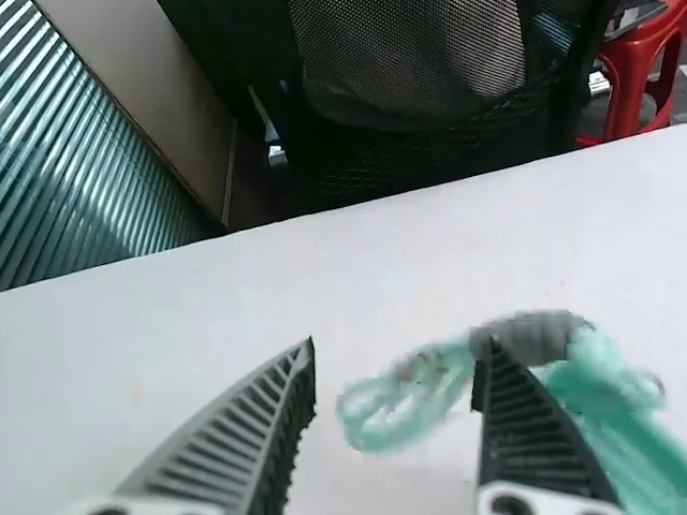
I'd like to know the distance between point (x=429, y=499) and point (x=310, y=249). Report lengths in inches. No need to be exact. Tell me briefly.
The Euclidean distance from point (x=429, y=499) to point (x=310, y=249) measures 9 in.
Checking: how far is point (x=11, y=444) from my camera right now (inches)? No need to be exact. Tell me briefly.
Looking through the camera, point (x=11, y=444) is about 16 in away.
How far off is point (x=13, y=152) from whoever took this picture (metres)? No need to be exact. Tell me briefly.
Point (x=13, y=152) appears at a camera distance of 0.73 m.
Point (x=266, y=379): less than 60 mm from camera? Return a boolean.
false
